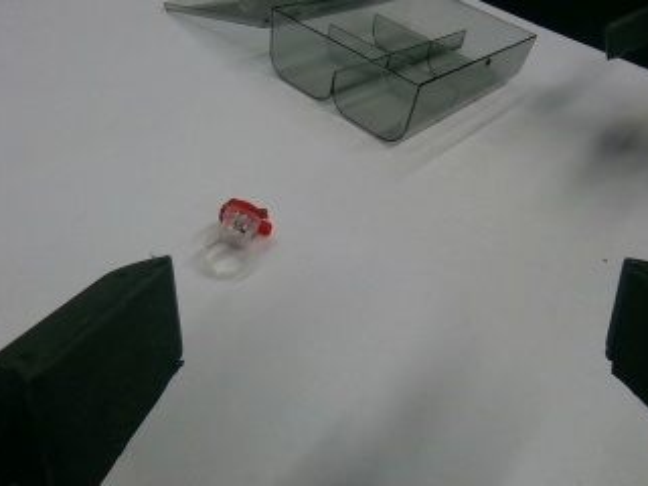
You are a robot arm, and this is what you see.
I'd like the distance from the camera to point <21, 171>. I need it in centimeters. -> 22.5 cm.
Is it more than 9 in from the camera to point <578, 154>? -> Yes.
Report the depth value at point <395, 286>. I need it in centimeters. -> 20.6 cm.
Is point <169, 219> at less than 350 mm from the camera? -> Yes.
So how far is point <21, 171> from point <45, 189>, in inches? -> 0.7 in.
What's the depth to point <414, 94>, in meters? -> 0.254 m.
